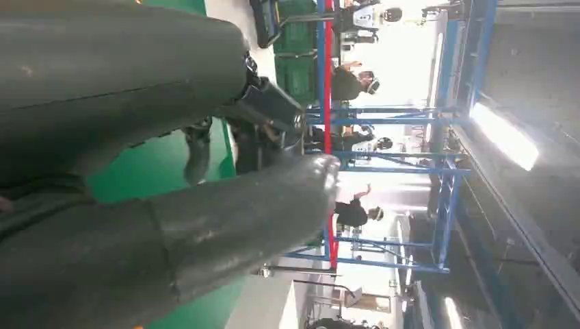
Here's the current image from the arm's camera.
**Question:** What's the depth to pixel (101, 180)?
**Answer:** Approximately 44 centimetres

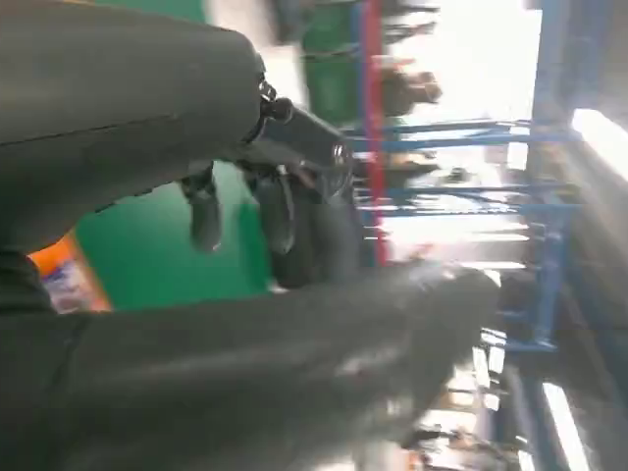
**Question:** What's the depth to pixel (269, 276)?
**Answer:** Approximately 107 centimetres

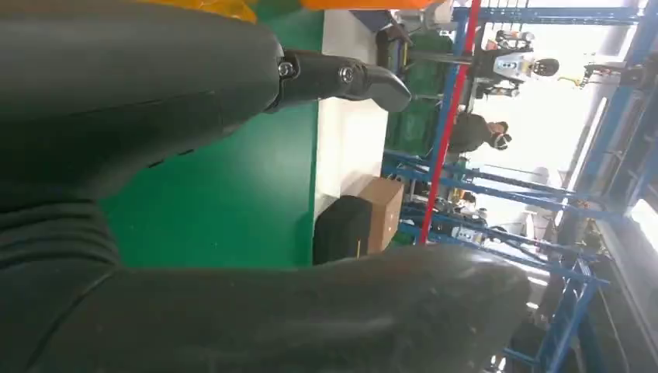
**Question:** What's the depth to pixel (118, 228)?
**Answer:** Approximately 38 centimetres

